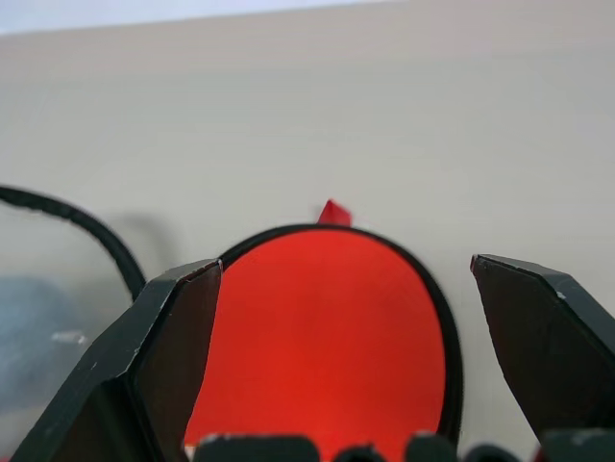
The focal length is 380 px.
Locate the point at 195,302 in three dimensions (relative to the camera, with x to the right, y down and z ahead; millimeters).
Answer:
(-23, 15, 81)

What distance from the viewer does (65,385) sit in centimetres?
5.7

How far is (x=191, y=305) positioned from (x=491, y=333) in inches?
2.80

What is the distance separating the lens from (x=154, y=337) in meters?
0.063

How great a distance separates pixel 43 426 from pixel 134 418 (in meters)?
0.012

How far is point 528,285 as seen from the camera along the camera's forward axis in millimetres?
77

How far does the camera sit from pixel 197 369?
8.0 centimetres

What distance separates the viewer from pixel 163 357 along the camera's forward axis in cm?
6.5

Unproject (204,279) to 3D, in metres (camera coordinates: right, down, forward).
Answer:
(-0.023, 0.011, 0.088)

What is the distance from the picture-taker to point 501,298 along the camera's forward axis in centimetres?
8.8

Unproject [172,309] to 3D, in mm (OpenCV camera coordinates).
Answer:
(-24, 14, 69)

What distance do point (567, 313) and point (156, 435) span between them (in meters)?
0.074

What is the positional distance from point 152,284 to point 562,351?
0.078 m

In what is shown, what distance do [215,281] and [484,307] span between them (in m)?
0.069

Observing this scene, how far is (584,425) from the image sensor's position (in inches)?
2.48

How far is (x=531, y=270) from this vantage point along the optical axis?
0.077 m

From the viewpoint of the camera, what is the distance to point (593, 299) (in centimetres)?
6.8
